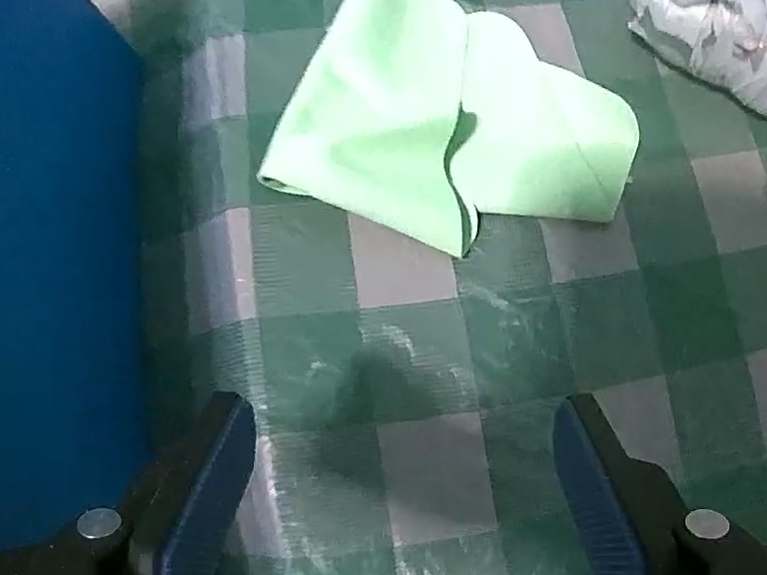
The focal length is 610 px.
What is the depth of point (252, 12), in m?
0.216
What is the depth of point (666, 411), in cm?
17.0
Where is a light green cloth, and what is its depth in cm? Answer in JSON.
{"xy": [422, 118], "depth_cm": 18.7}
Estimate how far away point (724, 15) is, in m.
0.167
